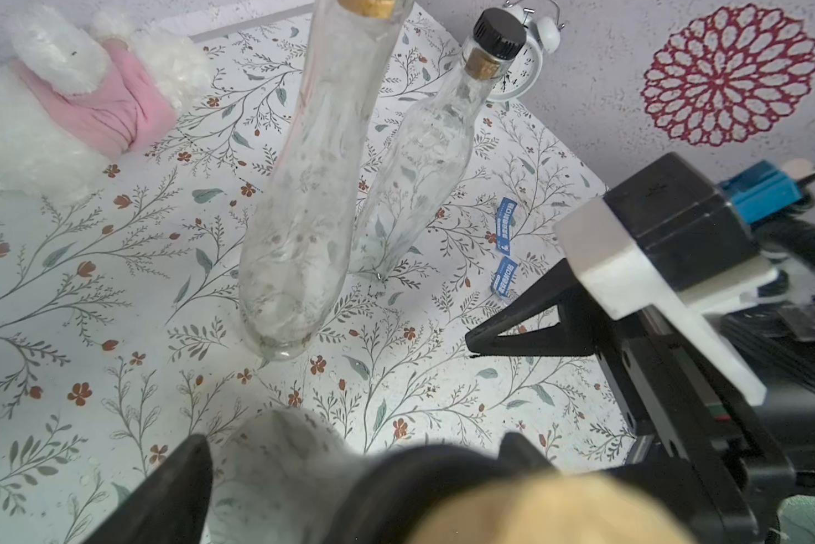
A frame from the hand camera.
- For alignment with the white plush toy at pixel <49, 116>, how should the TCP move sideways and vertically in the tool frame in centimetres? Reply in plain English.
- Just 25.1 cm left and 3.6 cm up.
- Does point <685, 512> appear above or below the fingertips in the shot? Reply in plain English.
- In the shot, point <685, 512> is below the fingertips.
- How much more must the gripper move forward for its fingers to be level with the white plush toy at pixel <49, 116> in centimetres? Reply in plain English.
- That'd be 24.7 cm.
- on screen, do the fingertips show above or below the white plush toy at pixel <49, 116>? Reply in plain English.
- The fingertips appear below the white plush toy at pixel <49, 116> in the picture.
